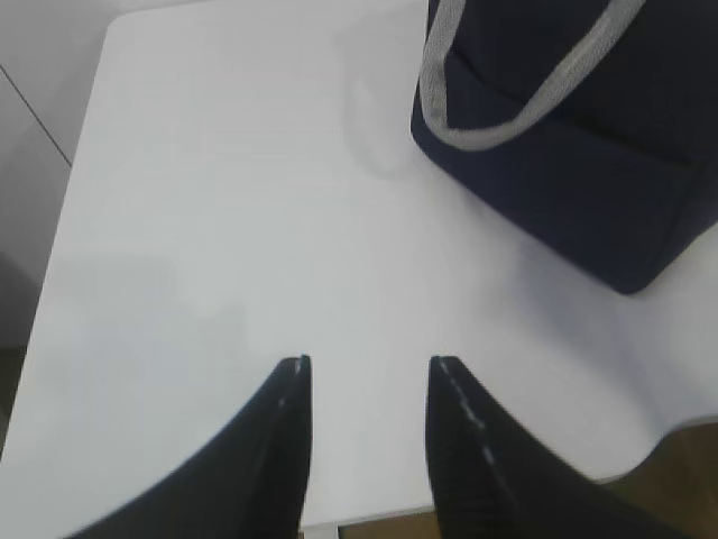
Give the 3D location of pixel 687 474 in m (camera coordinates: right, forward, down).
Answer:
(0.189, 0.320, 0.128)

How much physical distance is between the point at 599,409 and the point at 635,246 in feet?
0.332

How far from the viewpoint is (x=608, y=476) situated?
1.020 ft

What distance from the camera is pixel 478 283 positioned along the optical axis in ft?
1.277

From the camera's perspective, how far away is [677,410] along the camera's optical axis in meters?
0.329

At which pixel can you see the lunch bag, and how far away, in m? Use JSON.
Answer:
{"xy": [578, 136], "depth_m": 0.315}

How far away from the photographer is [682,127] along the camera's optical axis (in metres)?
0.275

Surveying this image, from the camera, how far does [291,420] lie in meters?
0.095

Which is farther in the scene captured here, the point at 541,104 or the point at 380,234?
the point at 380,234

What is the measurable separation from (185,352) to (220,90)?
27.6cm

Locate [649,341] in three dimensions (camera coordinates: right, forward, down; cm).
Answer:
(18.5, 35.6, 5.8)

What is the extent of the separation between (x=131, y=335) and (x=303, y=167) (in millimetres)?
188

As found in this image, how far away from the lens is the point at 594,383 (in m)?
0.342

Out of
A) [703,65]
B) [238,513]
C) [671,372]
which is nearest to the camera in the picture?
[238,513]

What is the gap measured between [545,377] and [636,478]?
71 mm

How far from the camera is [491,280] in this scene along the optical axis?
0.390 metres

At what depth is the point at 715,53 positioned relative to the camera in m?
0.239
